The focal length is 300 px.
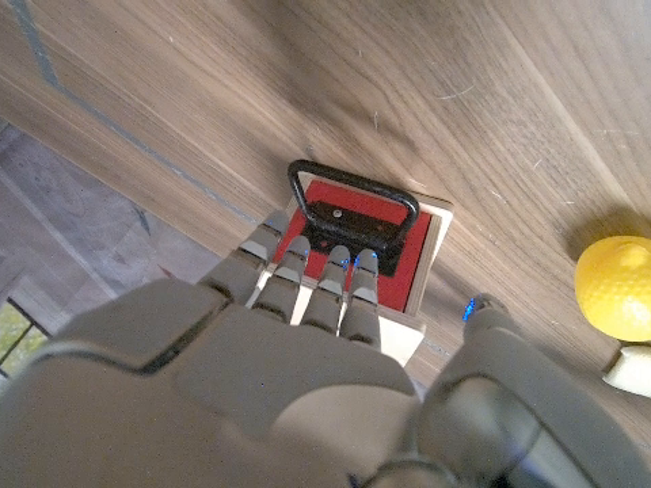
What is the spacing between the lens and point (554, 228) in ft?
0.738

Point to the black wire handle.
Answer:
(353, 213)

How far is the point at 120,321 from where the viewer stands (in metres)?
0.062

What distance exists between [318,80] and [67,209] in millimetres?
561

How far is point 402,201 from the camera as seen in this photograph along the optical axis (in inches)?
7.78

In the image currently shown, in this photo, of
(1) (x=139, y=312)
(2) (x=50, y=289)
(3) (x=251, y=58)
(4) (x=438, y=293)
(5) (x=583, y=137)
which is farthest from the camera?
(2) (x=50, y=289)

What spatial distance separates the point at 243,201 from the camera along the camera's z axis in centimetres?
40.0

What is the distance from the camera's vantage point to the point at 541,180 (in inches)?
7.81

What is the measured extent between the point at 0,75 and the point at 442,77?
548 mm

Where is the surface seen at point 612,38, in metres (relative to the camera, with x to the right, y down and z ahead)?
(0.127, -0.084, 0.132)

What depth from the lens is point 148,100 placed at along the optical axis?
317 mm

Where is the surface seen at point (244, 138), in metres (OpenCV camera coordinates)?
(-0.078, -0.094, 0.299)

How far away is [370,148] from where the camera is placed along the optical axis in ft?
0.789

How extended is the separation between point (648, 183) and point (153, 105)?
40.5 cm

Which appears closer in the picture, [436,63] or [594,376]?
[436,63]

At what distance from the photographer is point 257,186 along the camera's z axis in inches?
14.02

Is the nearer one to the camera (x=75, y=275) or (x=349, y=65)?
(x=349, y=65)

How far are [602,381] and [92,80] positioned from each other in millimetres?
695
